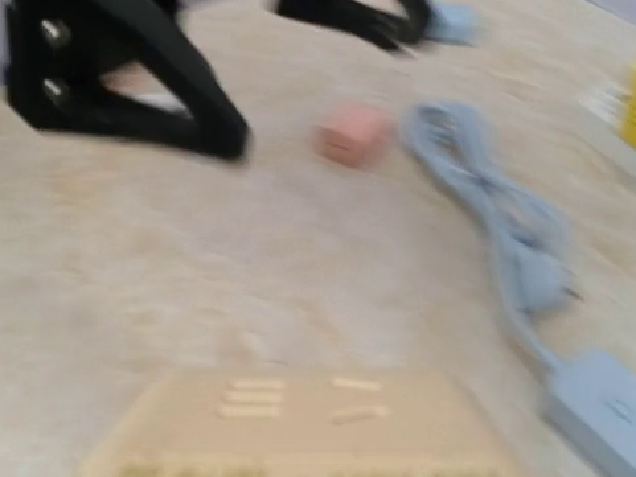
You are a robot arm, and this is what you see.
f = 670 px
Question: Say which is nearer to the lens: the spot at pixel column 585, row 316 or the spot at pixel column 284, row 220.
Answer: The spot at pixel column 585, row 316.

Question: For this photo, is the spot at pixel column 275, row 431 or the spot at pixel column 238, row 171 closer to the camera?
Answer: The spot at pixel column 275, row 431.

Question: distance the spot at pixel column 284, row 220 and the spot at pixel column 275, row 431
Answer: 0.408 m.

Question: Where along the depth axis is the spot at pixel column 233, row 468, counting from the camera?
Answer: 0.069 m.

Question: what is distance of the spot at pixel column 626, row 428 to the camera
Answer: 0.322 m.

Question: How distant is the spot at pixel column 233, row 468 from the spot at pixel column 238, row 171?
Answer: 0.469 m.

